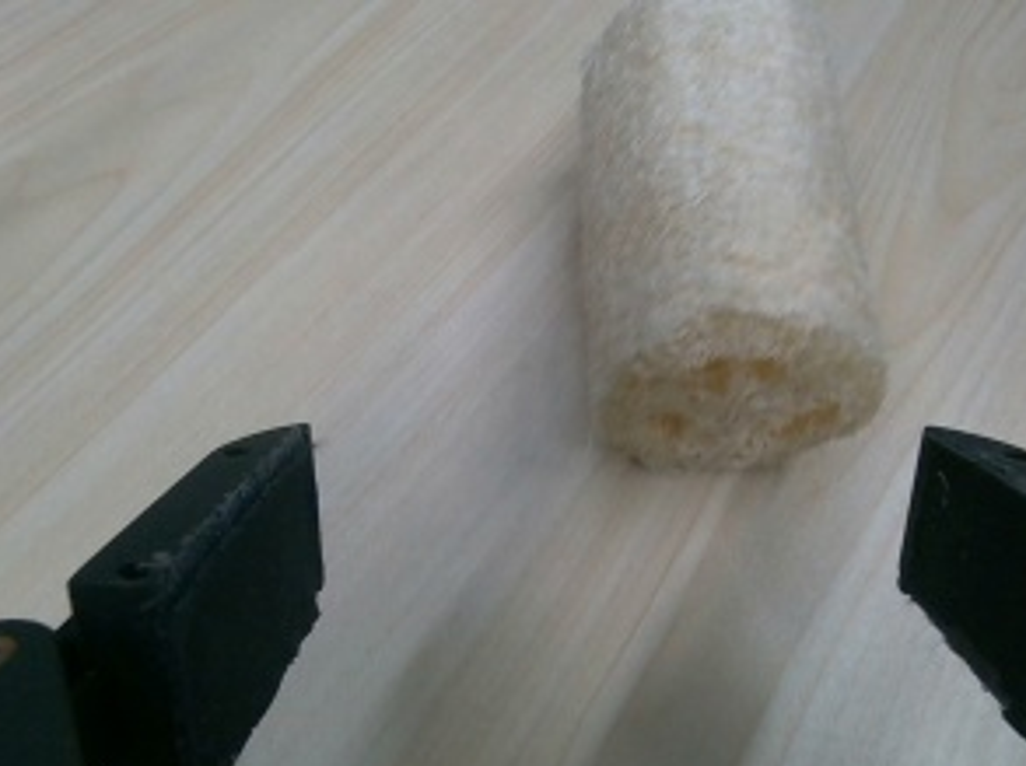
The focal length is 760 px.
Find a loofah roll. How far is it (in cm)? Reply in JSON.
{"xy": [723, 246], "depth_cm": 10.8}
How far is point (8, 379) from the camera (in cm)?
14.8
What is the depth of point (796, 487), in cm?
14.2
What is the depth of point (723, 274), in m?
0.106
